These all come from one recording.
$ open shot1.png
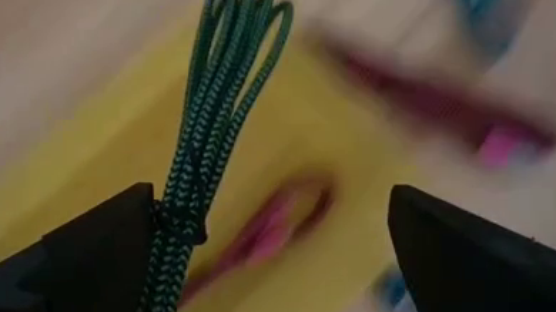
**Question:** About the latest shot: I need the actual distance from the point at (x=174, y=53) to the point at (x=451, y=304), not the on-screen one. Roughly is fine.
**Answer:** Taking depth into account, the point at (x=174, y=53) and the point at (x=451, y=304) are 19 cm apart.

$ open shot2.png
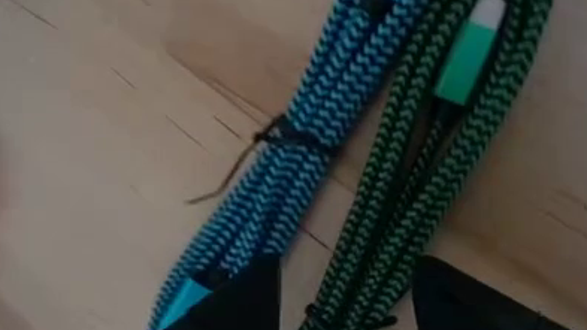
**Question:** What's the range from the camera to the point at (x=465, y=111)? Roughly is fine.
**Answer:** The camera sees the point at (x=465, y=111) at a depth of 11 cm.

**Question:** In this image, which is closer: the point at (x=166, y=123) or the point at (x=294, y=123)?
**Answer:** Of the two, the point at (x=166, y=123) and the point at (x=294, y=123), the one nearest the camera is the point at (x=294, y=123).

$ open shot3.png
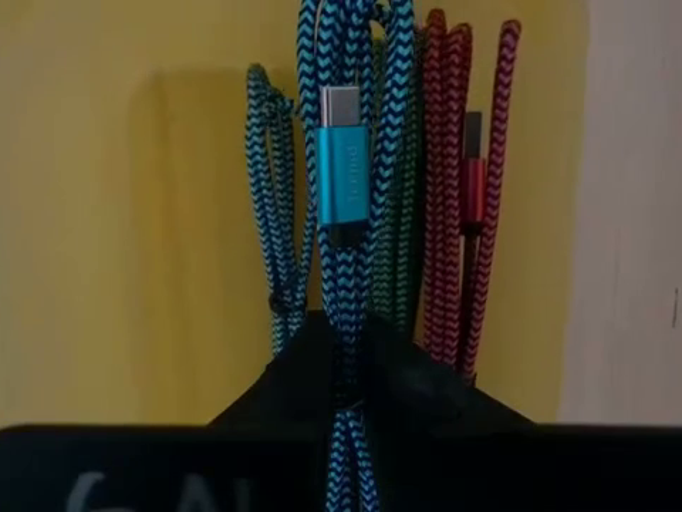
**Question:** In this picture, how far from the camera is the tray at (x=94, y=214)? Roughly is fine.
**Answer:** In camera coordinates, the tray at (x=94, y=214) has a depth of 15 cm.

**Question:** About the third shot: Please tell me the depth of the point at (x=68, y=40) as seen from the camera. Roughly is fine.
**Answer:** The camera's distance to the point at (x=68, y=40) comes out to 14 cm.

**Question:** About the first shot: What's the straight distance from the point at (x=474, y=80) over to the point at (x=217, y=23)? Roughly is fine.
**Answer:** The 3D distance between the point at (x=474, y=80) and the point at (x=217, y=23) comes to 20 cm.

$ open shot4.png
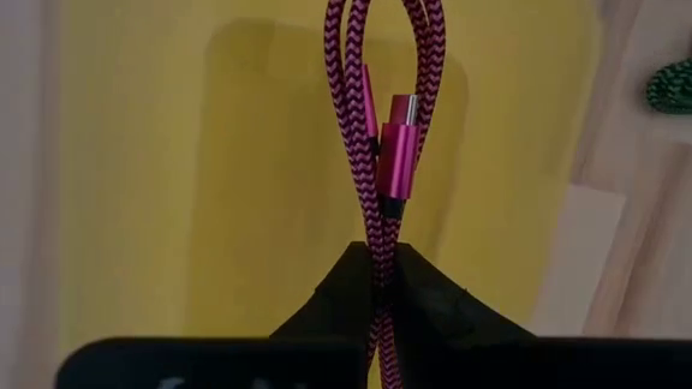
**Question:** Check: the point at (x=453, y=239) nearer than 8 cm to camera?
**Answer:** nope

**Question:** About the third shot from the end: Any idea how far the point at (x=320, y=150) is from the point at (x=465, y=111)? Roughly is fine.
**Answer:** A straight line from the point at (x=320, y=150) to the point at (x=465, y=111) would be 4 cm long.

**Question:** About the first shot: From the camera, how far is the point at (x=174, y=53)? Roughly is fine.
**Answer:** The z-distance from the camera to the point at (x=174, y=53) is 23 cm.

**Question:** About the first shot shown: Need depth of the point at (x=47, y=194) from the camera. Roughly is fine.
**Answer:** Measured from the camera, the point at (x=47, y=194) is 22 cm away.

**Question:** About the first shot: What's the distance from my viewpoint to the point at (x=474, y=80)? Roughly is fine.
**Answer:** Looking through the camera, the point at (x=474, y=80) is about 27 cm away.

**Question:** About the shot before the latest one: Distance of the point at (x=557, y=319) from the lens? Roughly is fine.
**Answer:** Measured from the camera, the point at (x=557, y=319) is 17 cm away.

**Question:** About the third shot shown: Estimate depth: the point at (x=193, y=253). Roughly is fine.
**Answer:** Measured from the camera, the point at (x=193, y=253) is 16 cm away.

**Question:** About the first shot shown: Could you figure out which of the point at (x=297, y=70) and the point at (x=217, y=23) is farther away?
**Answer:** Between the point at (x=297, y=70) and the point at (x=217, y=23), the more distant from the lens is the point at (x=297, y=70).

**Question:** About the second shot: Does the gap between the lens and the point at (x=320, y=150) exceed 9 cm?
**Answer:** yep

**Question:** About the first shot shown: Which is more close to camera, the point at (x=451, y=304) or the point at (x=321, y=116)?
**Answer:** Of the point at (x=451, y=304) and the point at (x=321, y=116), nearest the camera position is the point at (x=451, y=304).

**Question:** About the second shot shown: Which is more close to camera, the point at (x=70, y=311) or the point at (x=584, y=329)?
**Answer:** The nearer to the camera, of the point at (x=70, y=311) and the point at (x=584, y=329), is the point at (x=584, y=329).

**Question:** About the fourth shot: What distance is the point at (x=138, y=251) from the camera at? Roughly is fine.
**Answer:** The estimated depth of the point at (x=138, y=251) from the camera is 16 cm.

